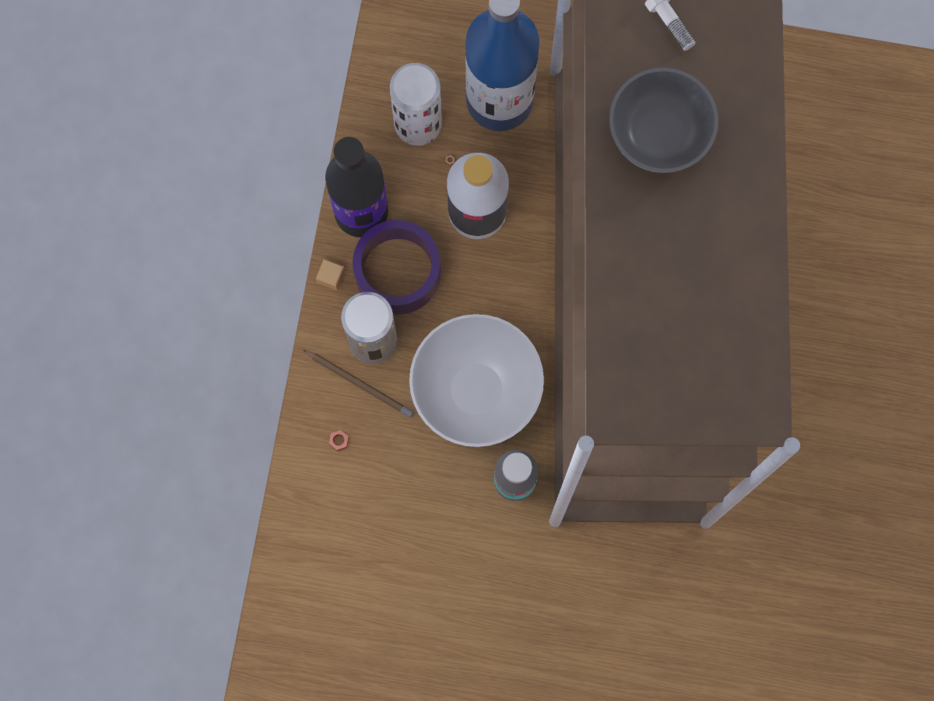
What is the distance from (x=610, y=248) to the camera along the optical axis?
159.9cm

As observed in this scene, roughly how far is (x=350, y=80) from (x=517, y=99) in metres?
0.218

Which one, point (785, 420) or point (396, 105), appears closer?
point (785, 420)

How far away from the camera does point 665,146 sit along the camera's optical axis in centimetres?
161.1

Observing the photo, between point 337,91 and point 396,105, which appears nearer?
point 396,105

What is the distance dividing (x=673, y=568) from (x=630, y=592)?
0.172 feet

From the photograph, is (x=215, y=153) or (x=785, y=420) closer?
(x=785, y=420)

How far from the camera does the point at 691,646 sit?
2.119m

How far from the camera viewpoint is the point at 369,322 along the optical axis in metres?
2.049

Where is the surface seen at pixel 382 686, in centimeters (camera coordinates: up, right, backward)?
(-35.5, -8.9, -211.1)

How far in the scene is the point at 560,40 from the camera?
6.962 ft

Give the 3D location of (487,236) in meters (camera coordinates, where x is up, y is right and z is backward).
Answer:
(0.126, 0.023, -2.199)

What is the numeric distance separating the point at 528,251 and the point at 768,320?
25.28 inches

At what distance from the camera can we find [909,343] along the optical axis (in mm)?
2180

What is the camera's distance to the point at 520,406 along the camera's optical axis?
214.8cm

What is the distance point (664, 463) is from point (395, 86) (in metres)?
0.564

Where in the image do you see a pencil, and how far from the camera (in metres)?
[359,384], 2.165 metres

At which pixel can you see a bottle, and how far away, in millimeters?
[356,188], 2043 millimeters

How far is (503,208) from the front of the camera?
6.989 feet
